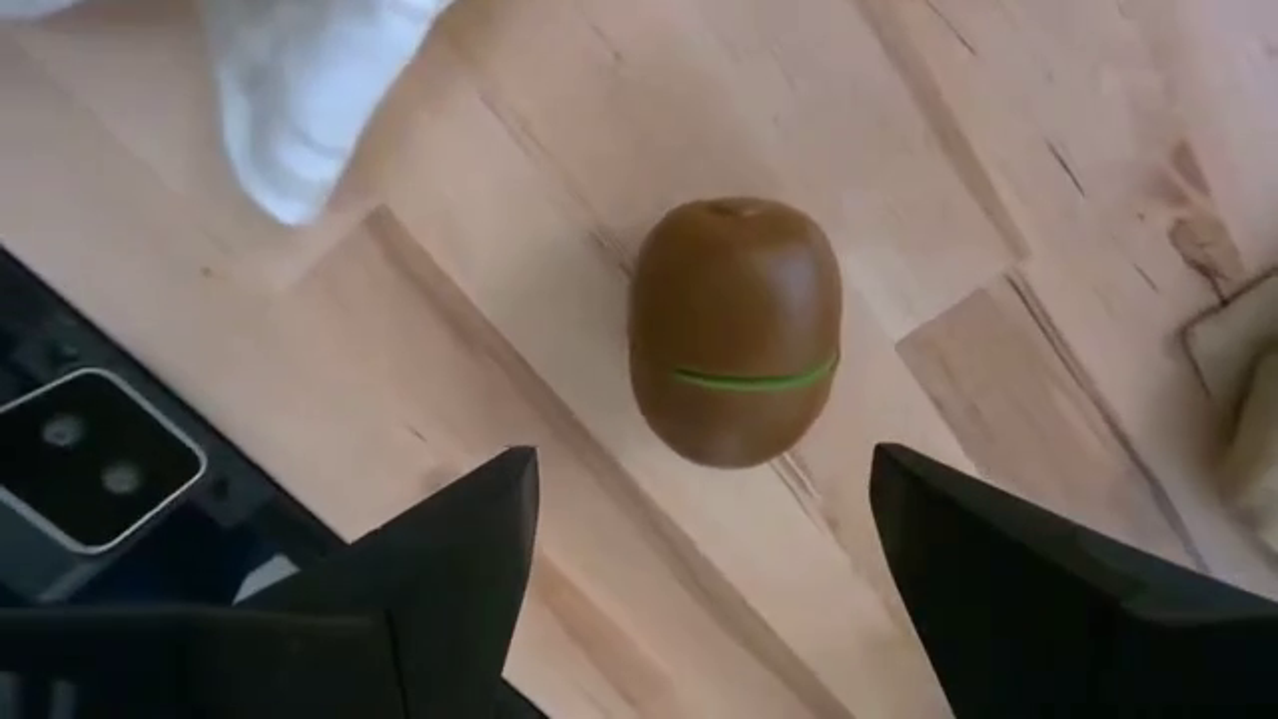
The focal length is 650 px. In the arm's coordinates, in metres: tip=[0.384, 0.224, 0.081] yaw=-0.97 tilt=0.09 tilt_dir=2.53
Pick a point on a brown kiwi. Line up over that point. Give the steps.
Brown kiwi: at (739, 288)
Where the gripper would land: (714, 392)
Gap right in the image ~ 0.004 m
Gap up in the image ~ 0.022 m
Image right, in the arm's axes = (cos(yaw), sin(yaw)) = (cos(-0.97), sin(-0.97)) = (0.565, -0.825)
Image up, in the arm's axes = (-sin(yaw), cos(yaw)) = (0.825, 0.565)
Move = gap right * image right + gap up * image up = 0.004 * (0.565, -0.825) + 0.022 * (0.825, 0.565) = (0.020, 0.009) m
New position = tip + move = (0.384, 0.224) + (0.020, 0.009) = (0.404, 0.233) m
Distance to move = sqrt(0.020**2 + 0.009**2) = 0.022 m
Lined up already (within 0.02 m)? 0.022 >= 0.02, so no
